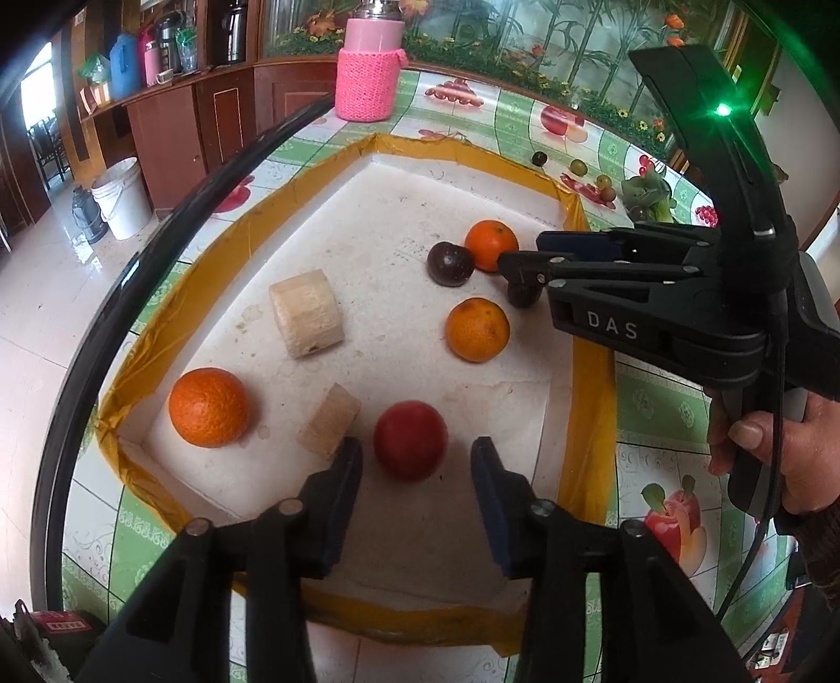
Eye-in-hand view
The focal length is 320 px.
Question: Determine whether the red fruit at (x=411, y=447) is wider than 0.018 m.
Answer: yes

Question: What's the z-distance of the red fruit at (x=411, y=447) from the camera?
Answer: I'd say 113 mm.

